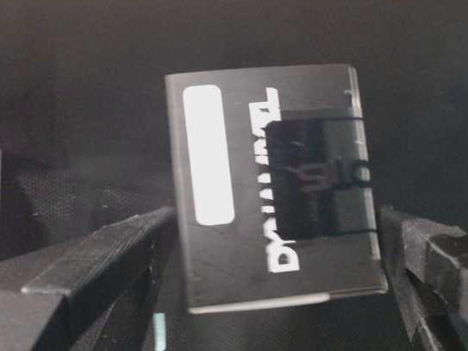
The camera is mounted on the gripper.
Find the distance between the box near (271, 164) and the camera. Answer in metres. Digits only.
0.139
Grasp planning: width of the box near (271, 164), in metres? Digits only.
0.049
